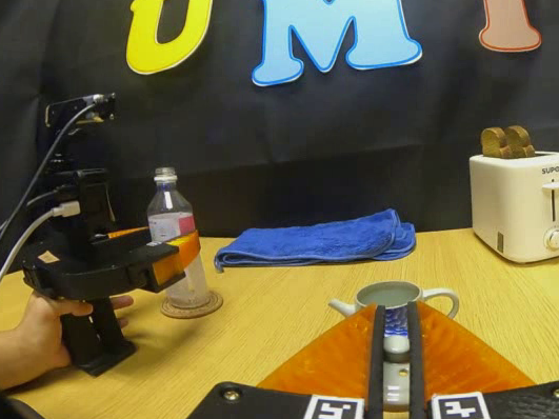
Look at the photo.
Prompt: How far is the surface at x=290, y=196 from me, looking through this camera?
Response: 68.3 centimeters

Prompt: How far is the surface at x=158, y=153 away from the surface at x=343, y=44?
Response: 50.2 centimeters

Prompt: Please determine how far apart the surface at x=403, y=133 and the surface at x=378, y=258 are.
Response: 26.6 centimeters

Prompt: Which sits closer to the camera, the surface at x=158, y=153 or the surface at x=343, y=44, in this frame?
Response: The surface at x=343, y=44

Prompt: Given 90 centimeters, is the surface at x=485, y=146 nearer the camera than that? Write 1 for yes and 0 for no.
Response: 1

Prompt: The surface at x=403, y=133 and the surface at x=183, y=295: which is further from the camera?
Response: The surface at x=403, y=133

Prompt: What is the distance between the camera and the surface at x=378, y=258?
Response: 51.1 centimeters

